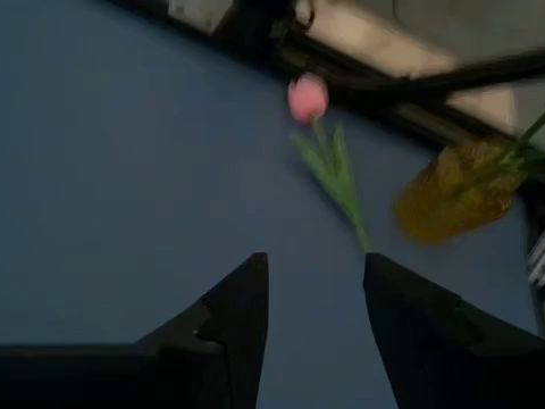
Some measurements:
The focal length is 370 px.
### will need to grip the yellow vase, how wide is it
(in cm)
~6.7 centimeters.

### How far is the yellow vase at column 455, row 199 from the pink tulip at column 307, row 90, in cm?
~17.2 centimeters.

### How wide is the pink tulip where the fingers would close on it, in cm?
~4.0 centimeters.

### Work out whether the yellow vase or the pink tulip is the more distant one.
The pink tulip.

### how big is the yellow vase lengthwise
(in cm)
~10.3 centimeters.

